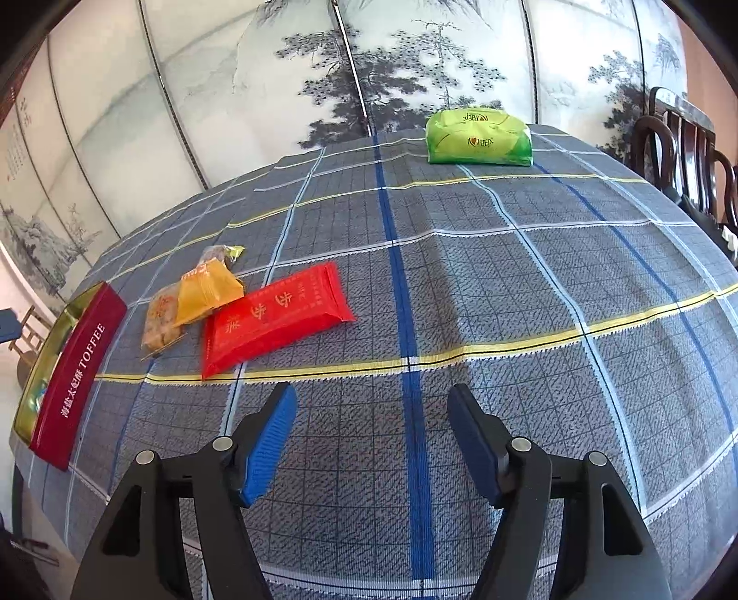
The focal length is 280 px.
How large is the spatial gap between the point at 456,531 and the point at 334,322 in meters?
0.128

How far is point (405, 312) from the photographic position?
0.169 metres

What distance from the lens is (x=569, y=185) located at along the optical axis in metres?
0.239

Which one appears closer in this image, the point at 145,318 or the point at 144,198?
the point at 145,318

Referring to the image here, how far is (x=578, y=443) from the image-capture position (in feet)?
0.306

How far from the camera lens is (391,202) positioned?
0.876 feet

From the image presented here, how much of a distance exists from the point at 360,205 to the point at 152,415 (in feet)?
0.879

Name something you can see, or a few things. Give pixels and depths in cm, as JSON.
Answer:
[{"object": "red packet", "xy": [272, 318], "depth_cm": 17.1}, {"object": "worktop", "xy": [508, 300], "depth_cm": 15.7}]

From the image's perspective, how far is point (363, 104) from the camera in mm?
548

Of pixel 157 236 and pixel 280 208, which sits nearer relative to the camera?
pixel 280 208

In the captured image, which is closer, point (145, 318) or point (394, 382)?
point (394, 382)

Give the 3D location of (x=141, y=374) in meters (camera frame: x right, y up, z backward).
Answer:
(-0.196, -0.053, -0.182)

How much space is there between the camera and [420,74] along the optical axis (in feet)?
1.623

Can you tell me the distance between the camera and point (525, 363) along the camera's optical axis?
12.9 centimetres

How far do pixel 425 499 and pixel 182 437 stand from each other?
0.146 metres

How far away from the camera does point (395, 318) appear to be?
0.550 ft

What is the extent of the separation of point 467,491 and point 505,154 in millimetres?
346

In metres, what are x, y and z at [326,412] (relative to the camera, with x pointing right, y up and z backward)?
(-0.021, -0.050, -0.136)
